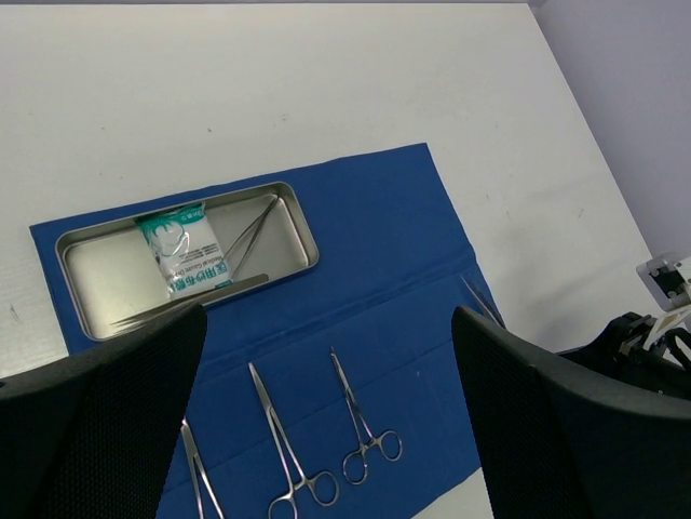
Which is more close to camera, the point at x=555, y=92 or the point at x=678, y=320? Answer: The point at x=678, y=320
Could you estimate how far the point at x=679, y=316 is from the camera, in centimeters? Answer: 32.5 centimeters
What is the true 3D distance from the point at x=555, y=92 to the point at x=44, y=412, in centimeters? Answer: 78.5 centimeters
